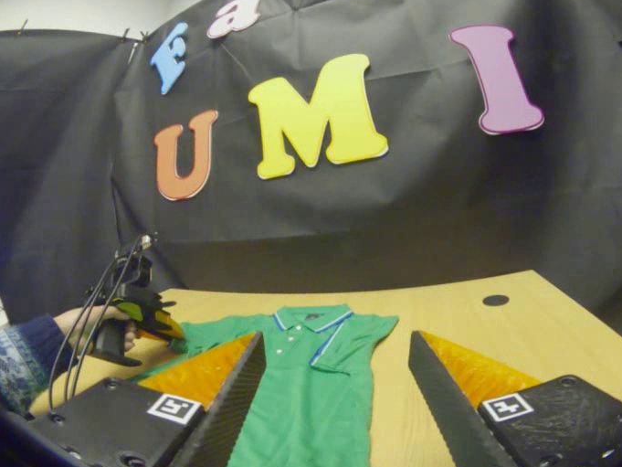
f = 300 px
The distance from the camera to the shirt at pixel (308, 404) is 33 cm.
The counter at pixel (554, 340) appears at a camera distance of 29 cm.
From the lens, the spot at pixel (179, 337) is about 50 cm away.
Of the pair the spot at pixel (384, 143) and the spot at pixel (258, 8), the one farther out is the spot at pixel (258, 8).
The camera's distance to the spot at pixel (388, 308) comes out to 58 cm.
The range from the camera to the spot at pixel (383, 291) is 68 cm.
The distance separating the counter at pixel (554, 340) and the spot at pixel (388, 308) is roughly 35 cm.
